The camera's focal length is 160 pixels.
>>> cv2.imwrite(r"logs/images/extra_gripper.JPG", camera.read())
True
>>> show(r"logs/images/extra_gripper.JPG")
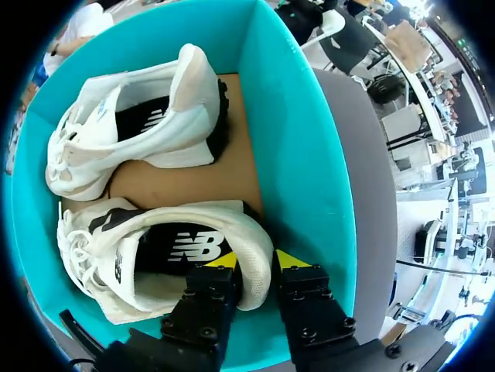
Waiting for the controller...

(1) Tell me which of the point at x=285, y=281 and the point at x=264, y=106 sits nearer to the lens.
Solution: point at x=285, y=281
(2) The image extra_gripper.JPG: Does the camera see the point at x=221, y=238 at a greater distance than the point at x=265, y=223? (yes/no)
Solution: no
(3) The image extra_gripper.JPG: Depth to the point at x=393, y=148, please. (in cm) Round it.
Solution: 131
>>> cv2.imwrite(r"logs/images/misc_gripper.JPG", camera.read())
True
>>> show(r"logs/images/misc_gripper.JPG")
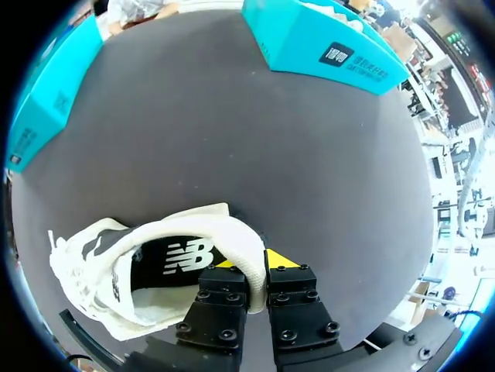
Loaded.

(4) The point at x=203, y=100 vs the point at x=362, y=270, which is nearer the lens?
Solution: point at x=203, y=100
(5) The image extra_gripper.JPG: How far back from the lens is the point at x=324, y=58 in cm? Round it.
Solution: 127
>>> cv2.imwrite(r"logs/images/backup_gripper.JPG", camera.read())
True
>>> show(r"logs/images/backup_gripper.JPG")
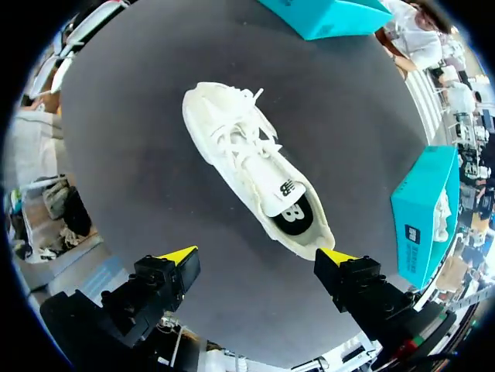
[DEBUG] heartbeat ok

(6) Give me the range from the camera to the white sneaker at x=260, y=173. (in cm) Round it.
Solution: 17
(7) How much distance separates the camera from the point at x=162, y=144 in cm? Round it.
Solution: 24
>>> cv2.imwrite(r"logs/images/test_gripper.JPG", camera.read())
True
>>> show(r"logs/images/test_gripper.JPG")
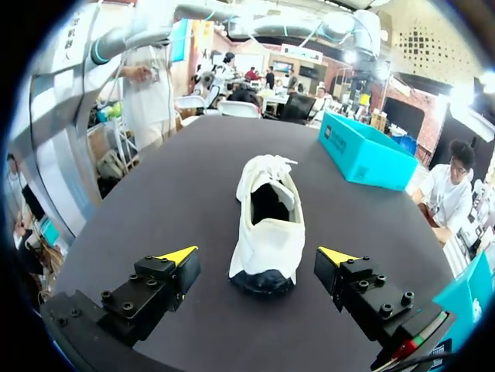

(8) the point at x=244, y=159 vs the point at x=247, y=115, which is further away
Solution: point at x=247, y=115
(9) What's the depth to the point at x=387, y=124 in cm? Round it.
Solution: 395
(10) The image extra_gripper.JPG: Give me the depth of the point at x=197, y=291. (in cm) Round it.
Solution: 7
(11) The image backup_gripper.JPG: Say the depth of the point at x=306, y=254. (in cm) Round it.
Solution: 17
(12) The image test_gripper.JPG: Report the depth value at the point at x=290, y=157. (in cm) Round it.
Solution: 51
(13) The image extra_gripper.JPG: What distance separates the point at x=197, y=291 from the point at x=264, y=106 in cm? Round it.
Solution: 15
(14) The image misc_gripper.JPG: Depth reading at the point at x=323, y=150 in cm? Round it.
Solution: 23
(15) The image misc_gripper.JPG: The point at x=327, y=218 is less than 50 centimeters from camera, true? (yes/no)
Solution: yes
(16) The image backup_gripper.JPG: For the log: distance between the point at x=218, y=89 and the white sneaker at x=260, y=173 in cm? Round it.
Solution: 12
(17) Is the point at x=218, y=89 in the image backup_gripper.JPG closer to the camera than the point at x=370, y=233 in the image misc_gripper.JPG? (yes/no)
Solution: yes
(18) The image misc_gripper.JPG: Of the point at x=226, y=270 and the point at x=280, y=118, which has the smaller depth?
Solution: point at x=226, y=270
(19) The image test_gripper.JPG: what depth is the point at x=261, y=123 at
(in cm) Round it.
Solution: 81
